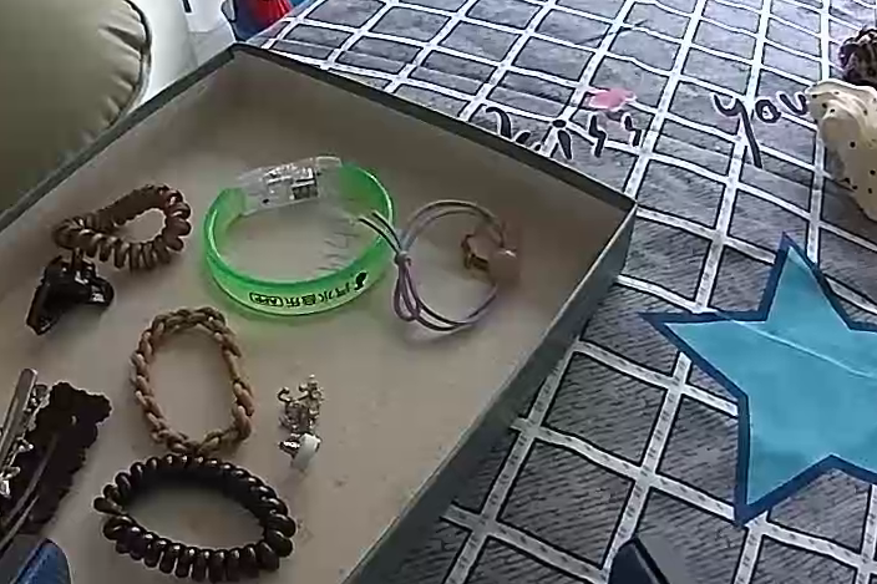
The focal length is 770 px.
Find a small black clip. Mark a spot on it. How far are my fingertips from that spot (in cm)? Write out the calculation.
Where the fingertips would meet: at (341, 554), depth ≈ 12.9 cm
Small black clip: at (69, 282), depth ≈ 29.5 cm
Ahead = object depth - fingertip depth = 29.5 - 12.9 = 16.6 cm
Right of the fingertips ≈ -10.8 cm
Down from the fingertips ≈ -6.1 cm
Total distance = sqrt(ahead^2 + right^2 + down^2) = sqrt(16.6^2 + (-10.8)^2 + (-6.1)^2) = 20.7 cm
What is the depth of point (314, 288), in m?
0.279
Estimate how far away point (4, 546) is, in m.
0.239
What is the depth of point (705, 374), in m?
0.258
